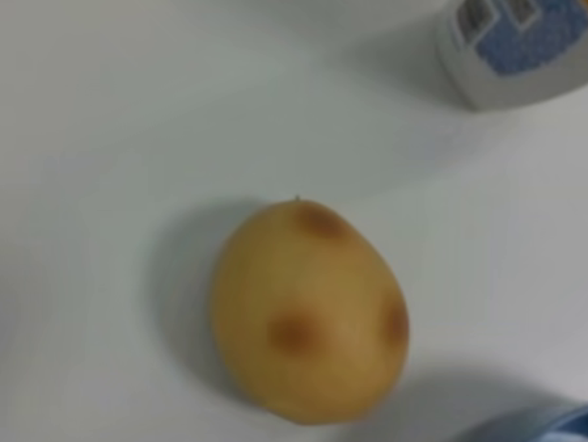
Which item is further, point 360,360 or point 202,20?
point 202,20

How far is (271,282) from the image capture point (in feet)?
0.806

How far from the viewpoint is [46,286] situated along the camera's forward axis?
0.929 ft

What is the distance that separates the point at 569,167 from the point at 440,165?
0.174 feet

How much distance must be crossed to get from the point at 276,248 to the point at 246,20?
0.111 m

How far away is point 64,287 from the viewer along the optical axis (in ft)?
0.932

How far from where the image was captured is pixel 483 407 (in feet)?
0.976

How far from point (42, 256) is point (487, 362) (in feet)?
0.555

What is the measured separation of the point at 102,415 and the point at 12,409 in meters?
0.031

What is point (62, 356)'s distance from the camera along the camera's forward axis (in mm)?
279

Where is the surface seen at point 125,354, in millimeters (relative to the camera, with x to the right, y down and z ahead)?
(-60, 48, 282)

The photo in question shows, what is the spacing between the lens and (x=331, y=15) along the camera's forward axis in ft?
1.059

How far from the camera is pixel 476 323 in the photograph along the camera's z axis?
30.4 centimetres

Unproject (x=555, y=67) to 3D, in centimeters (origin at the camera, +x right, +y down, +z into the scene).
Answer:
(8.4, -4.9, 25.9)

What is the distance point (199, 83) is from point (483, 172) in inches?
4.62

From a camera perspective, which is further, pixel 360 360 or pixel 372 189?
pixel 372 189

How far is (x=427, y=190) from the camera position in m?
0.312

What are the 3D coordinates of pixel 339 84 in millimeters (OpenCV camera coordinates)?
(18, -54, 317)

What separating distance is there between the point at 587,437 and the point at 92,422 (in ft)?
0.576

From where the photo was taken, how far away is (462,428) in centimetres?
29.5

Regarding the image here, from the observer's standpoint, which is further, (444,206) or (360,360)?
(444,206)
